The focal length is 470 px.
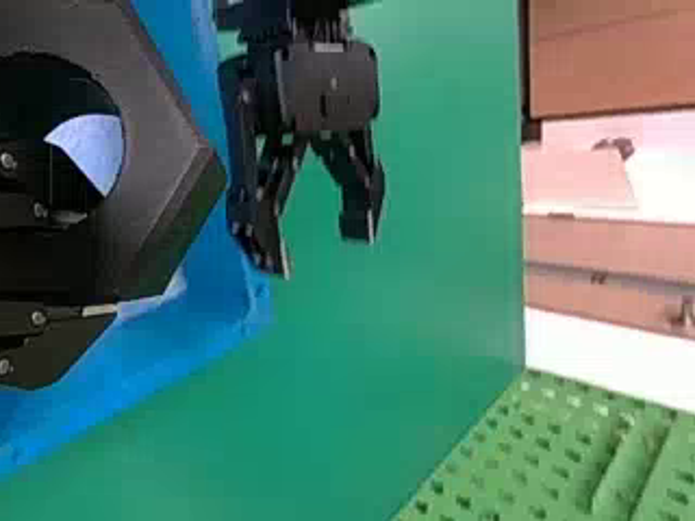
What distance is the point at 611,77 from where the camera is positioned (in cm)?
225.0

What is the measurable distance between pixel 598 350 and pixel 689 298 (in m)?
0.378

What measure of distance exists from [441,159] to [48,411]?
615 mm

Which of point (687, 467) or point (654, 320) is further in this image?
point (654, 320)

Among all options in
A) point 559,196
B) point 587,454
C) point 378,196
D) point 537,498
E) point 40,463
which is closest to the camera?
point 378,196

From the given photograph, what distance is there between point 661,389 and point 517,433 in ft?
1.528

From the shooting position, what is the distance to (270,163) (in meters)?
0.262

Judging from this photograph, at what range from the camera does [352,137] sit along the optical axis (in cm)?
30.2

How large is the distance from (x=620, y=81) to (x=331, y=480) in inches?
91.15

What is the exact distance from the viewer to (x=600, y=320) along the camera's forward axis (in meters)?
1.483

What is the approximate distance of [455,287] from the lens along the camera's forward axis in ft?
2.675

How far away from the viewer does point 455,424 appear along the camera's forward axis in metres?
0.884

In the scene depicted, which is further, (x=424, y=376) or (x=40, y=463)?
(x=424, y=376)

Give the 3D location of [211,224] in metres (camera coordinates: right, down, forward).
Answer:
(-0.110, -0.029, 0.371)

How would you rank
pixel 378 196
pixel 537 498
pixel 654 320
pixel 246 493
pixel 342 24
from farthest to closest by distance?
pixel 654 320
pixel 537 498
pixel 246 493
pixel 378 196
pixel 342 24

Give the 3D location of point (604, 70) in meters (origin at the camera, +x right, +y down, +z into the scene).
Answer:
(1.173, -0.873, 2.253)

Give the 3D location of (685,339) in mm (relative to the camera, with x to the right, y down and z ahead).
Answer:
(913, 216, 1345)

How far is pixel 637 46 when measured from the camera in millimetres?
2161

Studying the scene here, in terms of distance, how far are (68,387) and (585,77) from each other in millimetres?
2571

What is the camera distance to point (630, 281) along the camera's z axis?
1690 mm

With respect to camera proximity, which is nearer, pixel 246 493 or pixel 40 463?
pixel 40 463

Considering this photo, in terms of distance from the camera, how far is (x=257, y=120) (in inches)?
9.68

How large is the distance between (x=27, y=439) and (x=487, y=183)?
767mm
